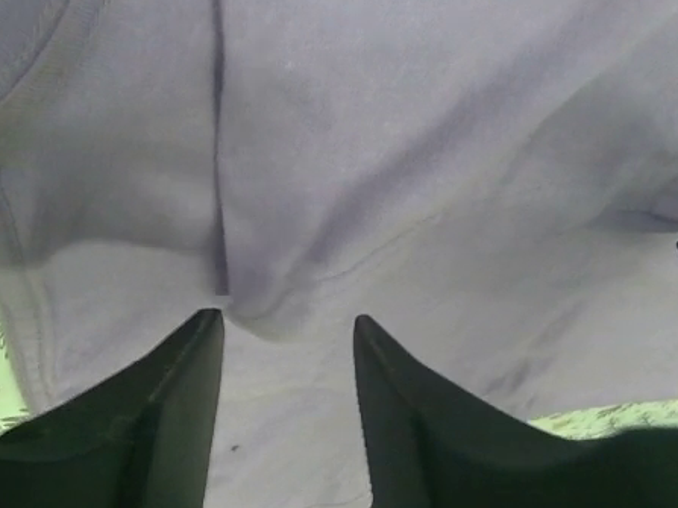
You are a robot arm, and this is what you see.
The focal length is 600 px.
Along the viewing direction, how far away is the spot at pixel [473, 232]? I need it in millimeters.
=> 208 millimeters from the camera.
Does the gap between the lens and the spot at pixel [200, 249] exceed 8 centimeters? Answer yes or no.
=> Yes
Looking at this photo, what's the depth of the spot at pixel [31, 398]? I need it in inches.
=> It's 7.5 inches away.
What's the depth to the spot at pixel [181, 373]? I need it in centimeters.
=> Its depth is about 9.8 centimeters.
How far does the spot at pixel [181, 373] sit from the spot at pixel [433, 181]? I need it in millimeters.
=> 107 millimeters or so.
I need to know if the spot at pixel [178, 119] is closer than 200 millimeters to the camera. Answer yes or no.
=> Yes
